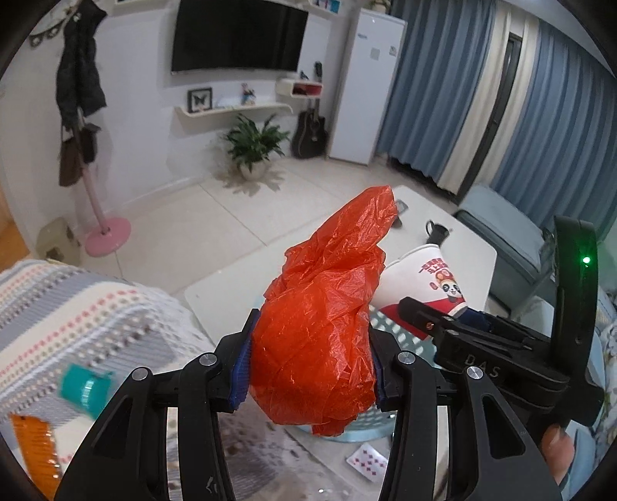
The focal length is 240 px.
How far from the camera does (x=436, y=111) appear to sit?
70.00 inches

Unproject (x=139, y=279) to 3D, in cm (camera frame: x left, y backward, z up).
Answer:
(87.3, -99.3, -12.8)

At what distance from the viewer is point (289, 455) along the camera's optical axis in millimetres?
135

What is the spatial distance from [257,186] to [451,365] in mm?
1827

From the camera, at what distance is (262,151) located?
1.59 m

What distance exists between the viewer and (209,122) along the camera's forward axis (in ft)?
4.76

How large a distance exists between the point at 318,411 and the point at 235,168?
2051 millimetres

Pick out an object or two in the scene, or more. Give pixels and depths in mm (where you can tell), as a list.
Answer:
- blurred teal lid [83, 389]
- crumpled orange-red plastic bag [316, 327]: 84 mm
- orange wrapper [34, 447]
- playing card [366, 460]

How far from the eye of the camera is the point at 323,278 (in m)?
0.10

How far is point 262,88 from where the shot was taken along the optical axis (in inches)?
61.47

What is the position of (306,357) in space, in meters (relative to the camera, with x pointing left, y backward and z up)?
(0.001, -0.079, -0.036)

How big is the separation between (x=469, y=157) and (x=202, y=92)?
237.1cm

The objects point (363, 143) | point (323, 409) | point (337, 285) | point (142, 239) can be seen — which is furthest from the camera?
point (363, 143)

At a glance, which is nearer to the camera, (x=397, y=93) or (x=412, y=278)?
(x=412, y=278)

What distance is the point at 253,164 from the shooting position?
5.501 feet

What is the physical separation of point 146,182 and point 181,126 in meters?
0.47

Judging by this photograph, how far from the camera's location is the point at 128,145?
3.559ft

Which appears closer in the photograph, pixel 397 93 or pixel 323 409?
pixel 323 409
